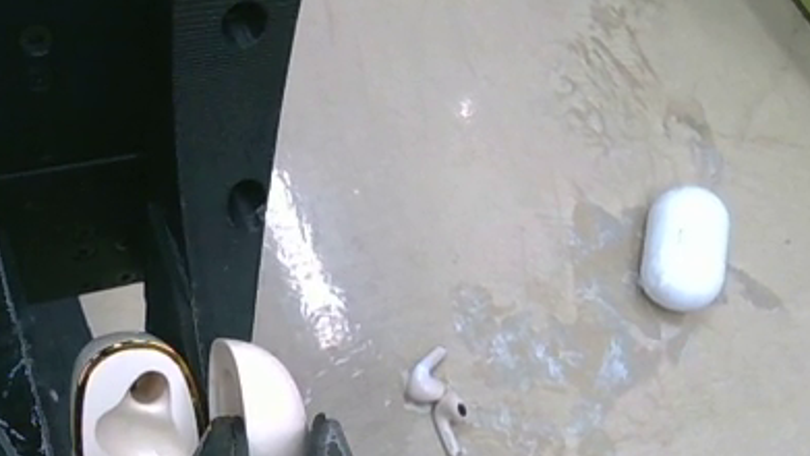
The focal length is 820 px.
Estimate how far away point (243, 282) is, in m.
0.155
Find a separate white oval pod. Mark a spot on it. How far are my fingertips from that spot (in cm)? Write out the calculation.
Where the fingertips would meet: at (280, 434), depth ≈ 14.9 cm
Separate white oval pod: at (688, 235), depth ≈ 40.6 cm
Forward = object depth - fingertip depth = 40.6 - 14.9 = 25.7 cm
Right of the fingertips ≈ 20.2 cm
Down from the fingertips ≈ -6.8 cm
Straight-line distance = sqrt(forward^2 + right^2 + down^2) = sqrt(25.7^2 + 20.2^2 + (-6.8)^2) = 33.4 cm
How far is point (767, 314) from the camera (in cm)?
42.1
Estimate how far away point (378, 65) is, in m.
0.459
